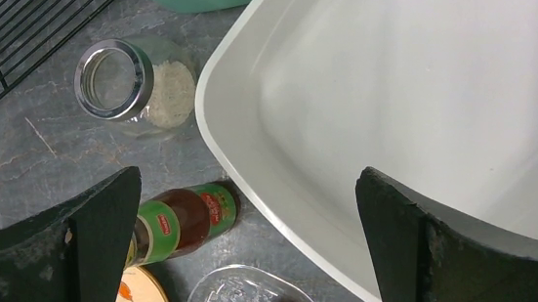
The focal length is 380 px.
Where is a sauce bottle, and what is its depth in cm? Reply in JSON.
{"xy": [179, 218], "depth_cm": 27.0}
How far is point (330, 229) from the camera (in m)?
0.334
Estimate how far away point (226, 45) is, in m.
0.313
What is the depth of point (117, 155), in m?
0.428
